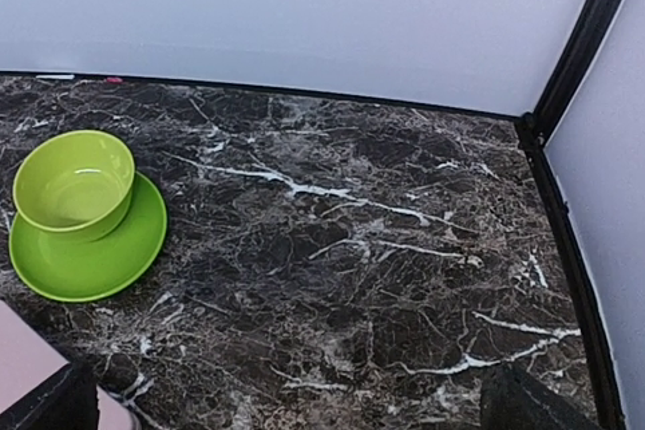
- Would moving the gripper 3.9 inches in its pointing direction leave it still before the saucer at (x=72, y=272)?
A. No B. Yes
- B. Yes
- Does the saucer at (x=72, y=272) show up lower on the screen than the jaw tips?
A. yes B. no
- B. no
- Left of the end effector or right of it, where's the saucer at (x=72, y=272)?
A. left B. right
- A. left
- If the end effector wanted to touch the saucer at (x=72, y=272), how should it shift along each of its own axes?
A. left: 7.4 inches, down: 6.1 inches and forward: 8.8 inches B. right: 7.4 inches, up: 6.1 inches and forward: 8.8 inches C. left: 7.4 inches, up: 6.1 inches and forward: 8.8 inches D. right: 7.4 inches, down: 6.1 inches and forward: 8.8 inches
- A. left: 7.4 inches, down: 6.1 inches and forward: 8.8 inches
